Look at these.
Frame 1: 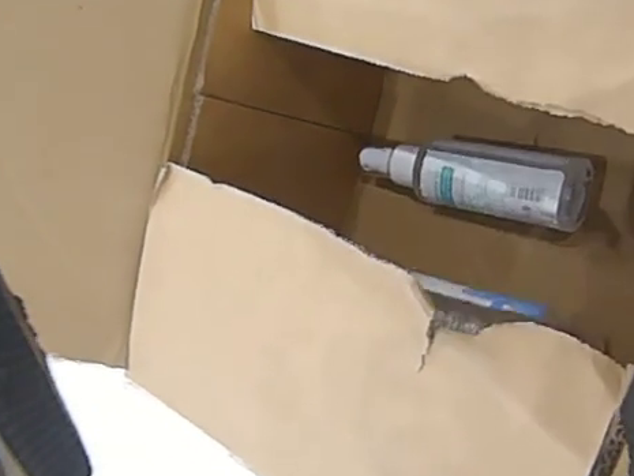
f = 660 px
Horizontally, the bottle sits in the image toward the right.
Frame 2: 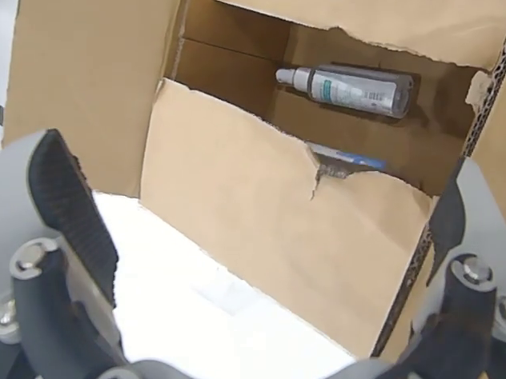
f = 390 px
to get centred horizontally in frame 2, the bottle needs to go left.
